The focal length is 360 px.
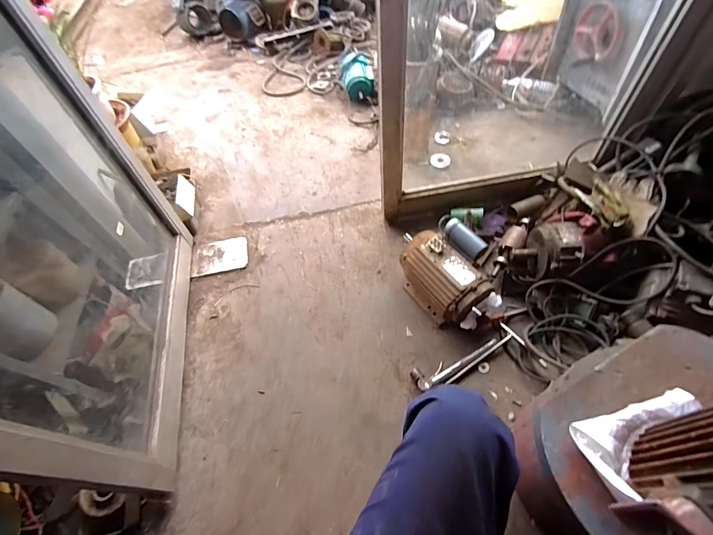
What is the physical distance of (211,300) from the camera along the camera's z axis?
1.158 metres

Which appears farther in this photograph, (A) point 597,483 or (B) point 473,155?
(B) point 473,155

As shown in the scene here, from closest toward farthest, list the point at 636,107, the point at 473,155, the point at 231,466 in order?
the point at 231,466, the point at 636,107, the point at 473,155

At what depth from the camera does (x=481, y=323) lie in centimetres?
103.0

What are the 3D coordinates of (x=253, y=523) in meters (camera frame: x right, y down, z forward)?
(-0.233, 0.579, 0.820)

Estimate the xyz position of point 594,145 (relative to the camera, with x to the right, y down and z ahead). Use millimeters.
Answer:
(772, -397, 1177)

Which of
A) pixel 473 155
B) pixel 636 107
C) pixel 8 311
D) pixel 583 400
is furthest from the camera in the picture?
pixel 473 155

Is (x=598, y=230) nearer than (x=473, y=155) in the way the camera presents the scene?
Yes

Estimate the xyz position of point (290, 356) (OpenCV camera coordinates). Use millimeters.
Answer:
(-187, 254, 1031)

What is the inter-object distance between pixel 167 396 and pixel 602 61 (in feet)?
5.506

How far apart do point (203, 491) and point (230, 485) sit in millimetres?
62

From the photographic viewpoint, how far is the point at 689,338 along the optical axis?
618 millimetres

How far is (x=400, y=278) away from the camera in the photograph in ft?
3.723

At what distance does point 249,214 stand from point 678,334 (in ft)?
4.094

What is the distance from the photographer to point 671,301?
2.788ft

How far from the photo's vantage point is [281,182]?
144.3cm

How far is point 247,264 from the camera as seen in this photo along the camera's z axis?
1225 mm

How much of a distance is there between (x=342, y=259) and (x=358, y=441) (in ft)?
1.807

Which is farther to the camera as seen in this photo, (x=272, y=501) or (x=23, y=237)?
(x=272, y=501)

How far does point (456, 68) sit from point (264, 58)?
3.592ft

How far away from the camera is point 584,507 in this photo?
1.633ft

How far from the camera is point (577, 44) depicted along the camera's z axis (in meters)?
1.288

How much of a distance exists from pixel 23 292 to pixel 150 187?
41.4 centimetres
